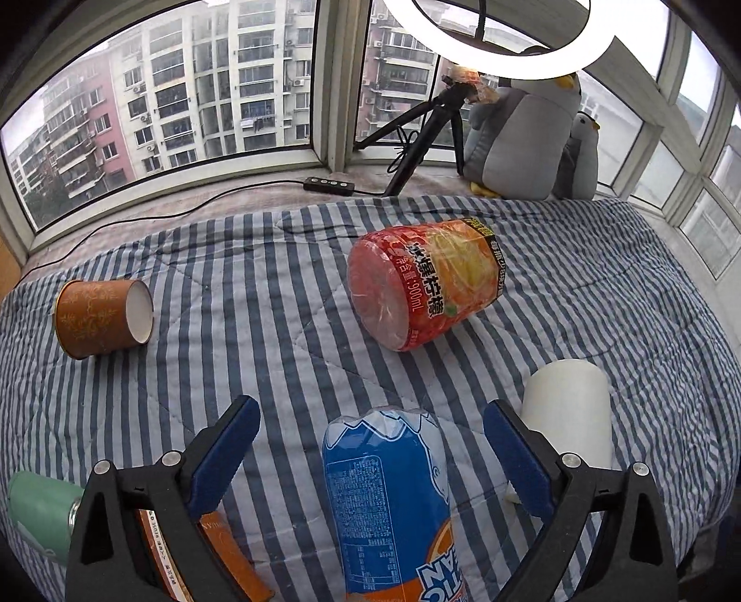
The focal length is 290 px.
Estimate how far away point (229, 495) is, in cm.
13.8
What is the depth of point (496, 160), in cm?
35.2
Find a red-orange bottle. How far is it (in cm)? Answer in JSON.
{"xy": [426, 282], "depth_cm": 15.3}
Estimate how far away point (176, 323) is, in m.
0.200
